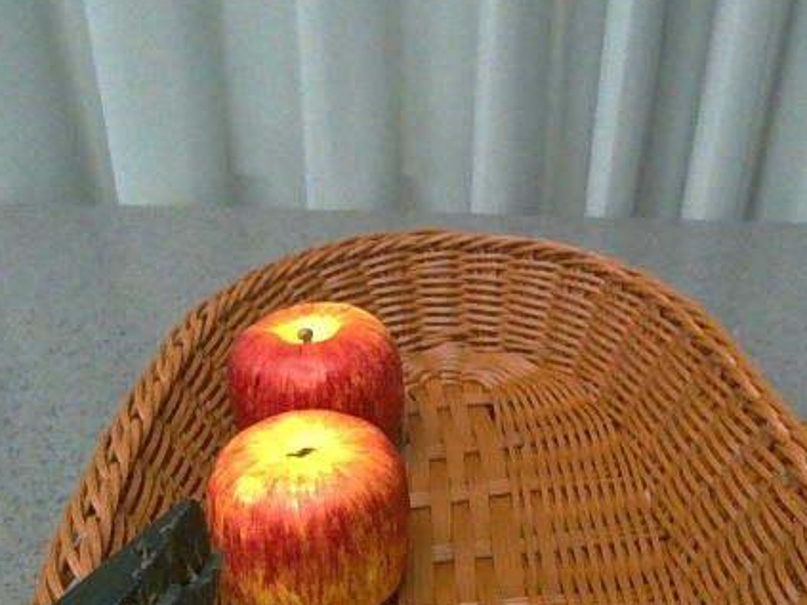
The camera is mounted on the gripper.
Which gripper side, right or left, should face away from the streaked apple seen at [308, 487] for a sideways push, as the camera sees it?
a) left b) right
b
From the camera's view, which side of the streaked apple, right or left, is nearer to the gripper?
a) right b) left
a
